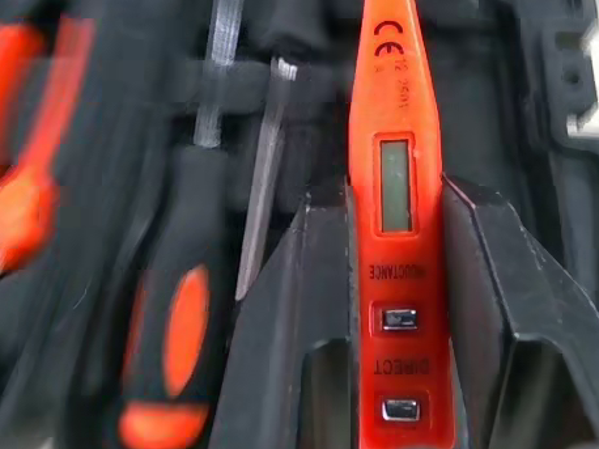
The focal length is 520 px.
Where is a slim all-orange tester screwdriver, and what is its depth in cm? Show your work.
Position in the image: (407, 410)
Opposite edges: (349, 158), (440, 155)
Size in pixels = √((440 − 349)² + (158 − 155)²) = 91 px
Real size ≈ 1.6 cm
Distance = focal length × real size ÷ size in pixels = 520 × 1.6 ÷ 91 = 9.1 cm
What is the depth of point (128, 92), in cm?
16.0
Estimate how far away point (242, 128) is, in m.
0.159
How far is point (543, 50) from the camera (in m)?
0.157
